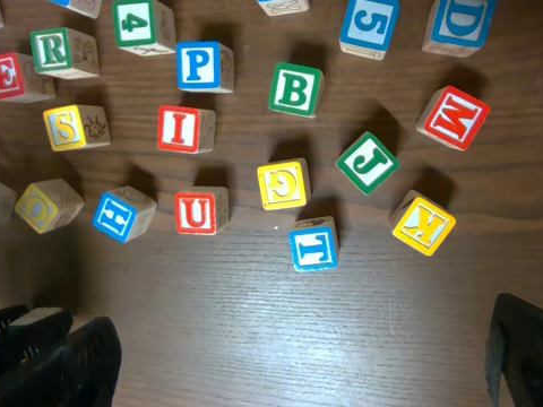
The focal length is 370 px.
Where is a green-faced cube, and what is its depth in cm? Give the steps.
Pixel: (367, 163)
Edge pixels: (351, 146), (385, 180)
Apparent span = sqrt((385 - 351)**2 + (180 - 146)**2) = 48 px
Actual span ~ 3.1 cm
Distance from the camera = focal length * actual span / apparent span = 370 * 3.1 / 48 = 23.9 cm
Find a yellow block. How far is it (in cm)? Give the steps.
Pixel: (424, 226)
Edge pixels: (405, 213), (444, 240)
Apparent span = sqrt((444 - 405)**2 + (240 - 213)**2) = 47 px
Actual span ~ 3.0 cm
Distance from the camera = focal length * actual span / apparent span = 370 * 3.0 / 47 = 23.6 cm
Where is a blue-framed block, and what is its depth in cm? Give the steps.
Pixel: (326, 263)
Edge pixels: (291, 252), (336, 246)
Apparent span = sqrt((336 - 291)**2 + (252 - 246)**2) = 45 px
Actual span ~ 3.1 cm
Distance from the camera = focal length * actual span / apparent span = 370 * 3.1 / 45 = 25.5 cm
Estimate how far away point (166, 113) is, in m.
0.251
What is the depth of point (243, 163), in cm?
28.1
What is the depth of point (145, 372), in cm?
33.5
